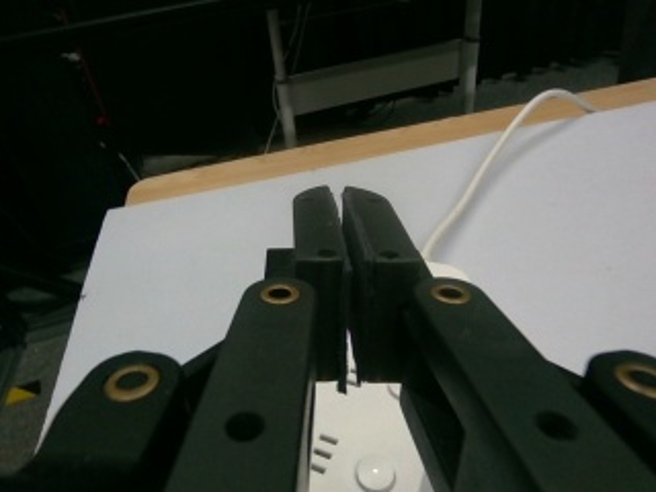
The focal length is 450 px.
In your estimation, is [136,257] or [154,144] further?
[154,144]

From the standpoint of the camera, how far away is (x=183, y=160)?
2.028 m

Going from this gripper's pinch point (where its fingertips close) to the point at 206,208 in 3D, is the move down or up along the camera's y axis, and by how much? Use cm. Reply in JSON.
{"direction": "up", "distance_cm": 3.8}

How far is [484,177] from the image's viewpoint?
1.332 feet

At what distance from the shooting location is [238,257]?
1.138ft

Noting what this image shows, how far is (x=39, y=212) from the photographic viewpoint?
1.304m

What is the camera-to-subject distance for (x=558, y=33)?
8.379ft

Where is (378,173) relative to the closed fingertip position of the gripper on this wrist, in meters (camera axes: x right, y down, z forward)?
(0.044, -0.072, 0.322)

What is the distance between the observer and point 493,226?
1.130 ft

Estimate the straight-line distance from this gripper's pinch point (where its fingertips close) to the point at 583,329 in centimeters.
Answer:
20.7

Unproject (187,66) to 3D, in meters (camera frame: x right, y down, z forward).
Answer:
(-0.591, -0.753, 1.836)

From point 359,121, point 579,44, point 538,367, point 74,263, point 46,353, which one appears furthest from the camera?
point 579,44

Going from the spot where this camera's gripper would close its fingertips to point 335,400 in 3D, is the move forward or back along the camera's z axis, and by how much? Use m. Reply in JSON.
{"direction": "forward", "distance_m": 0.085}

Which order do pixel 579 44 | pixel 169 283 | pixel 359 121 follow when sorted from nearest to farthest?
pixel 169 283 → pixel 359 121 → pixel 579 44

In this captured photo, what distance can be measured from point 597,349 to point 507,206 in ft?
0.488

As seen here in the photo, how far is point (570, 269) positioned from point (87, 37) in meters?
1.006

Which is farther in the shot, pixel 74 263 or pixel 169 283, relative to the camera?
pixel 74 263

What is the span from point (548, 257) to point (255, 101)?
1.855 m

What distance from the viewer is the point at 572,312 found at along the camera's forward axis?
26.9cm

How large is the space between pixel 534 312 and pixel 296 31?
2101mm

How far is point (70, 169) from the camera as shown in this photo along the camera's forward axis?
1.325 meters

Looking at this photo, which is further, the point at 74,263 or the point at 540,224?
the point at 74,263

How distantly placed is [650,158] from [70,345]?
1.601 feet

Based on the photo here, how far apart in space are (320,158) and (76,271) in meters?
1.224

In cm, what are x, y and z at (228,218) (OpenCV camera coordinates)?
(-9.0, -2.5, 39.6)

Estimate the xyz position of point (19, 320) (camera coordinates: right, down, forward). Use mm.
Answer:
(-903, 219, 1248)

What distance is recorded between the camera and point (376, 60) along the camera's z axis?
182.6cm
